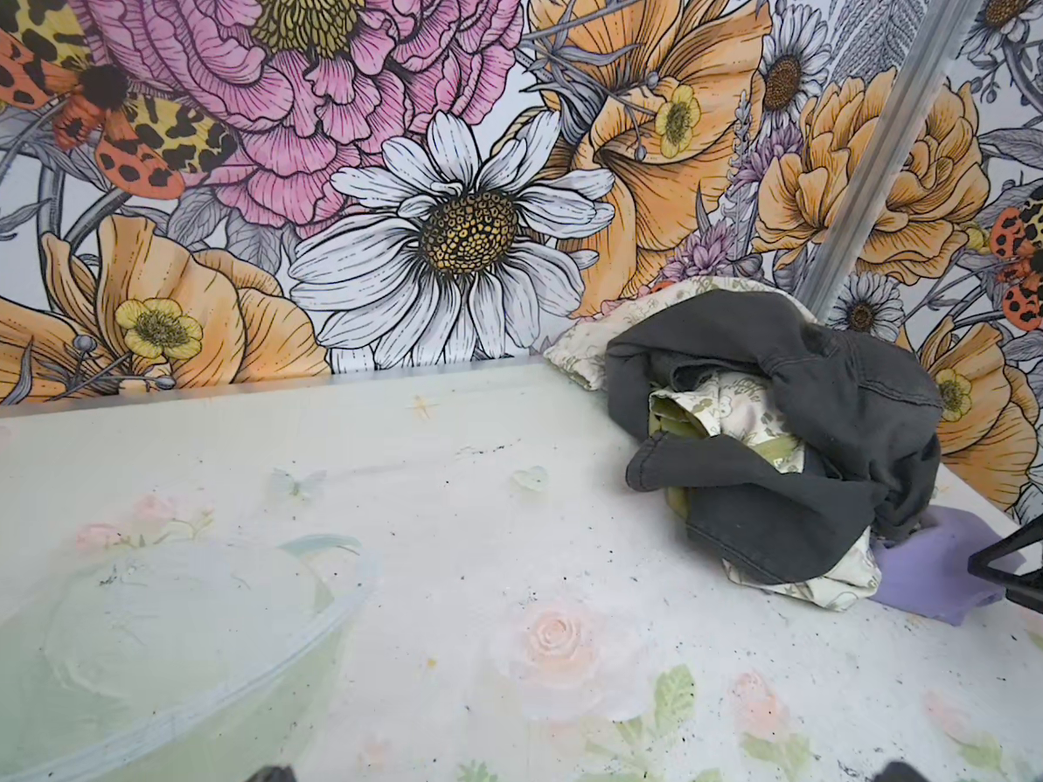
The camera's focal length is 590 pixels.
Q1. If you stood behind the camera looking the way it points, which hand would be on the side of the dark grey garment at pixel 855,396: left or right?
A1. right

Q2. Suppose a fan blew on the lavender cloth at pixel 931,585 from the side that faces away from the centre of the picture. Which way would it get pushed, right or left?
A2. left

